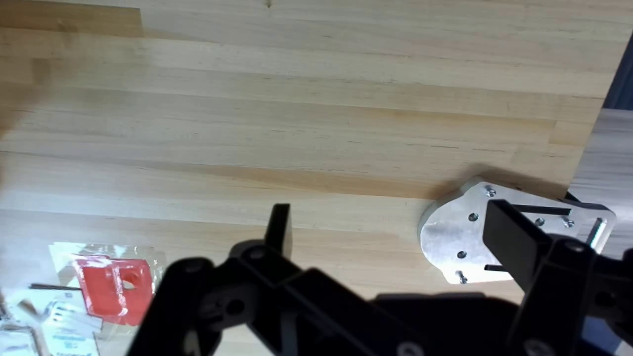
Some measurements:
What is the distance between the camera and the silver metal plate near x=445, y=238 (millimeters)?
552
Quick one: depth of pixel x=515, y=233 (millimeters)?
136
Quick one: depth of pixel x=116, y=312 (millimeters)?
670
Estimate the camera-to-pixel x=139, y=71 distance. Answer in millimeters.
476
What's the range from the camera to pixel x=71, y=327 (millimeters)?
691
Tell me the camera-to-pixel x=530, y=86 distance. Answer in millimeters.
465
